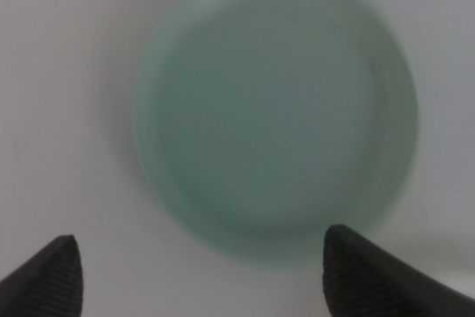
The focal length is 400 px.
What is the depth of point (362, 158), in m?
0.278
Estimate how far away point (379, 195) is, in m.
0.274
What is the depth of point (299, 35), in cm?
28.8
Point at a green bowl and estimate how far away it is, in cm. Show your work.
Location: (276, 114)
Edge pixels: (135, 130), (416, 130)
Size in the image = 416 - 135 = 281 px
True size ≈ 19.7 cm
Distance from the camera = focal length × true size / size in the image = 400 × 19.7 / 281 = 28.0 cm
